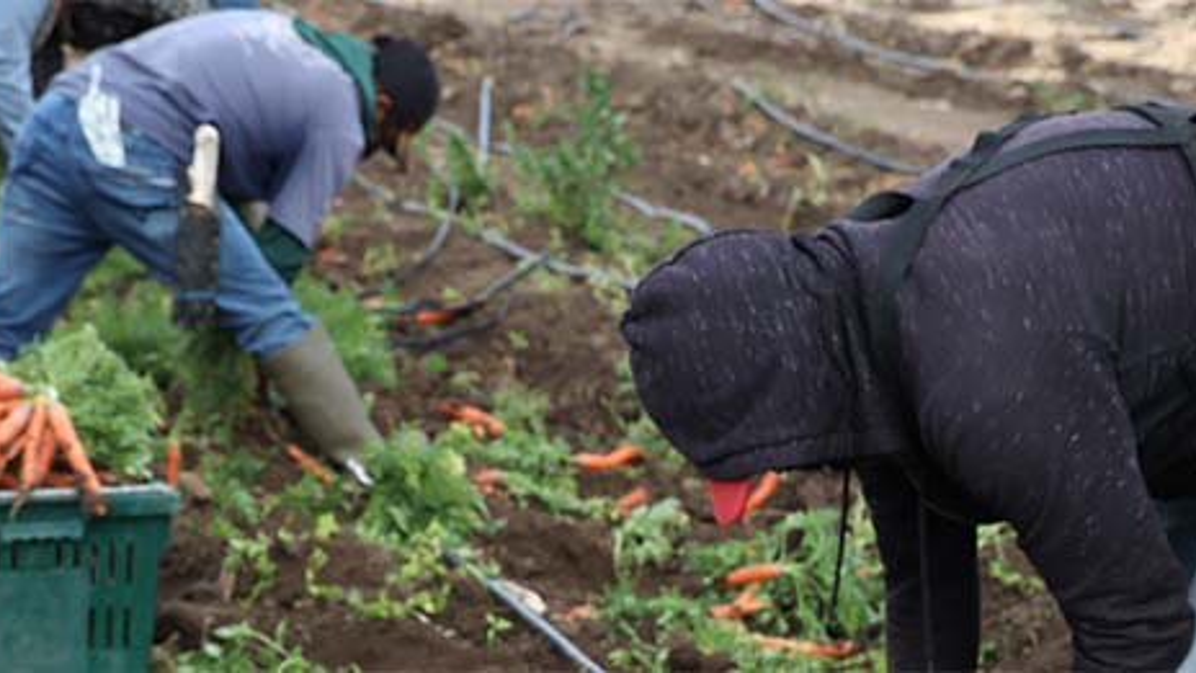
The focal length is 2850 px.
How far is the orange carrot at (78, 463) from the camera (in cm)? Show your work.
Endpoints: (51, 398), (105, 513)
Physical size ≈ 22.0 cm
Size in the image = √((105 - 51)² + (513 - 398)²) = 127 px
Distance from the camera = focal length · physical size / size in the image = 2850 · 22.0 / 127 = 493.7 cm
